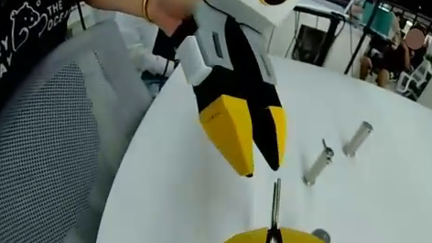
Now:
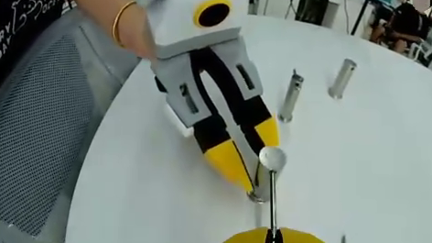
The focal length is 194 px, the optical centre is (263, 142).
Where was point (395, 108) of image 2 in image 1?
[399, 161]
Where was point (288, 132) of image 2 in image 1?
[312, 199]
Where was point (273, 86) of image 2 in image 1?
[294, 149]
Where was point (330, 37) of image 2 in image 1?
[338, 84]
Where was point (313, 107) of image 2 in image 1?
[331, 171]
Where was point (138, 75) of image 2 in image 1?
[153, 124]
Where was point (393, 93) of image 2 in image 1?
[396, 145]
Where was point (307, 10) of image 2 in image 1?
[304, 42]
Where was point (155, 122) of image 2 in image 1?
[181, 186]
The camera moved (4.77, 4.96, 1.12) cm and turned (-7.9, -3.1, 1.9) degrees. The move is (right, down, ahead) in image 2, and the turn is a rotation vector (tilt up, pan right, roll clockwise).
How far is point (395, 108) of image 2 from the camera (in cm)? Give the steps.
In image 1: (399, 161)
Lens distortion: too large to triangulate
Estimated depth ≈ 30.6 cm
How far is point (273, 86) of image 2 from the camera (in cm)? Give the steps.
In image 1: (294, 149)
Lens distortion: small
With the camera's turn undone = (294, 149) rotated by (7.9, 3.1, -1.9) degrees = (305, 121)
Shift in y = 121 - 86 = 35 px
Pixels from centre = 121 - 142 = -21 px
Depth = (focal length × move down - pixels from centre × move ahead) / shift = (194 × 4.96 - (-21) × 1.12) / 35 = (962.24 - (-23.52)) / 35 = 985.76 / 35 = 28.2 cm
